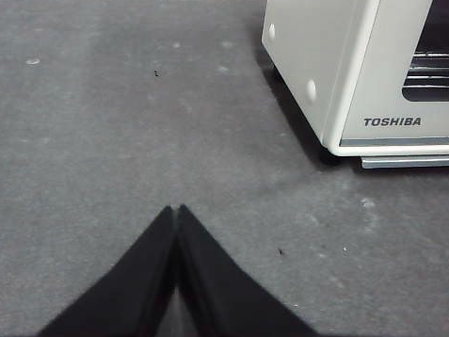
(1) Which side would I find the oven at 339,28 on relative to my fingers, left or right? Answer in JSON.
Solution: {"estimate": "right"}
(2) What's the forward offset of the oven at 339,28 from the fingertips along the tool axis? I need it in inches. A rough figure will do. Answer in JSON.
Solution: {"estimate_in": 7}
